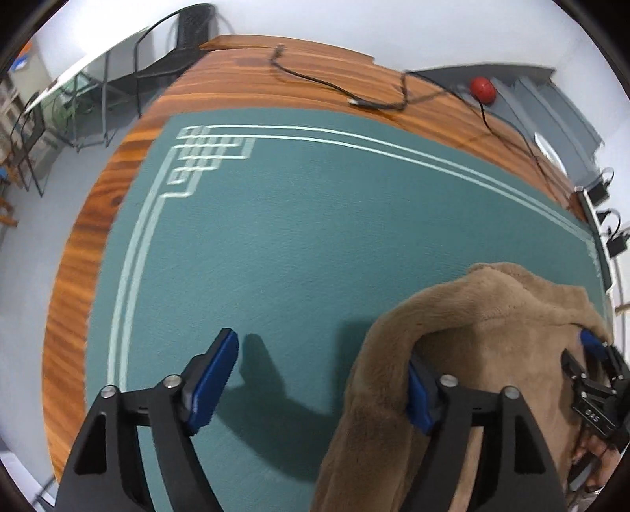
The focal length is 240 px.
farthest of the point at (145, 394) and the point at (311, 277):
The point at (311, 277)
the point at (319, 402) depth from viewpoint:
130 mm
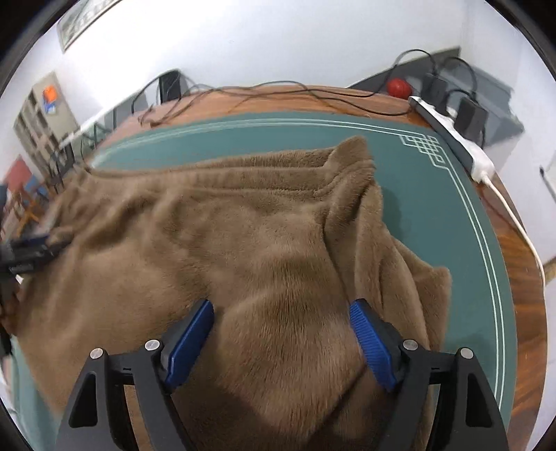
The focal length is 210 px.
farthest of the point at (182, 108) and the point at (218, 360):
The point at (182, 108)
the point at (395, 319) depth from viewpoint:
101 mm
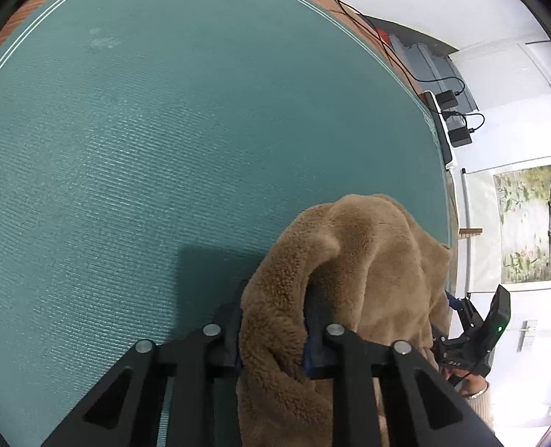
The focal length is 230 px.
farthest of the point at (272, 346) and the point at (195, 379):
The point at (272, 346)
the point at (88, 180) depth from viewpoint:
84 mm
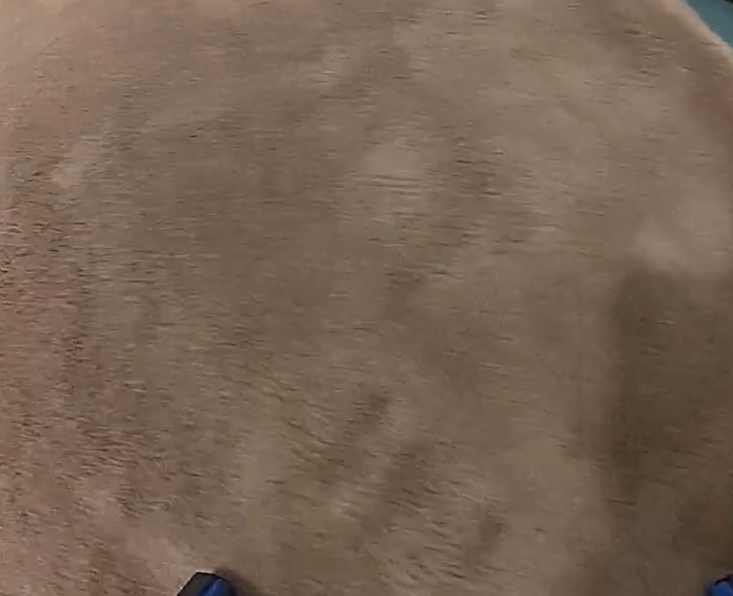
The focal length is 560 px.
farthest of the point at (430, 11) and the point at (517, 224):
The point at (430, 11)
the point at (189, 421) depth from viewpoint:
118 mm
